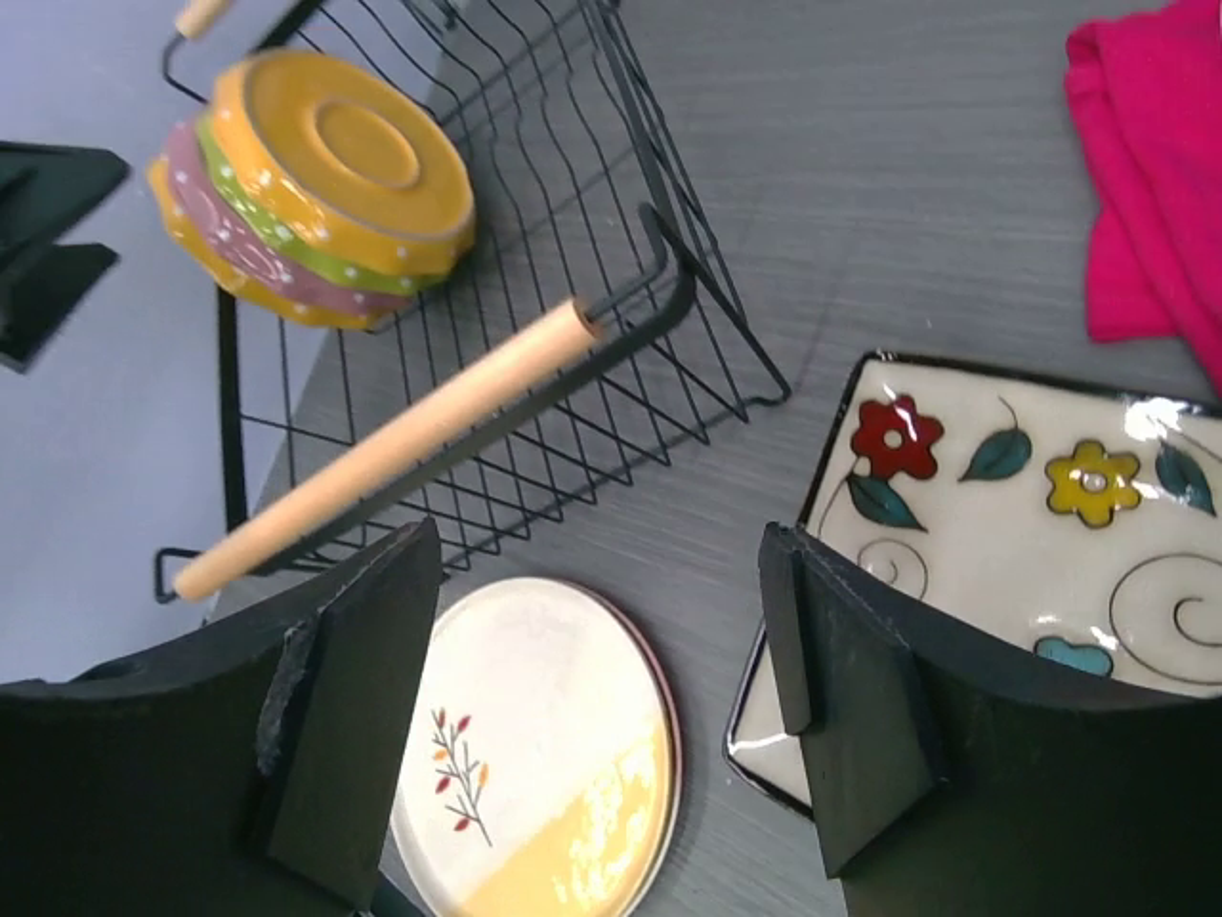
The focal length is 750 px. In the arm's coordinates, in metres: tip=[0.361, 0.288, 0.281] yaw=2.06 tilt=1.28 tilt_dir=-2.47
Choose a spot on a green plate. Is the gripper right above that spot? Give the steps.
Green plate: at (277, 237)
Where the gripper would land: (897, 656)
Error right in the image ≈ -0.312 m
Error up in the image ≈ 0.260 m
Image right, in the arm's axes = (cos(yaw), sin(yaw)) = (cos(2.06), sin(2.06)) = (-0.470, 0.883)
Image up, in the arm's axes = (-sin(yaw), cos(yaw)) = (-0.883, -0.470)
Move = error right × image right + error up × image up = -0.312 × (-0.470, 0.883) + 0.260 × (-0.883, -0.470) = (-0.083, -0.398) m
New position = tip + move = (0.361, 0.288) + (-0.083, -0.398) = (0.278, -0.110) m
Length of the move = √((-0.083)² + (-0.398)²) = 0.407 m
Lined up (within 0.02 m)? 0.407 ≥ 0.02, so no
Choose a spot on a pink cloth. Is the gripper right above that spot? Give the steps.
Pink cloth: at (1142, 81)
Where the gripper would land: (897, 656)
Error right in the image ≈ 0.150 m
Error up in the image ≈ 0.250 m
Image right, in the arm's axes = (cos(yaw), sin(yaw)) = (cos(2.06), sin(2.06)) = (-0.470, 0.883)
Image up, in the arm's axes = (-sin(yaw), cos(yaw)) = (-0.883, -0.470)
Move = error right × image right + error up × image up = 0.150 × (-0.470, 0.883) + 0.250 × (-0.883, -0.470) = (-0.291, 0.015) m
New position = tip + move = (0.361, 0.288) + (-0.291, 0.015) = (0.070, 0.303) m
Length of the move = √((-0.291)² + 0.015²) = 0.291 m
Lined up (within 0.02 m)? 0.291 ≥ 0.02, so no
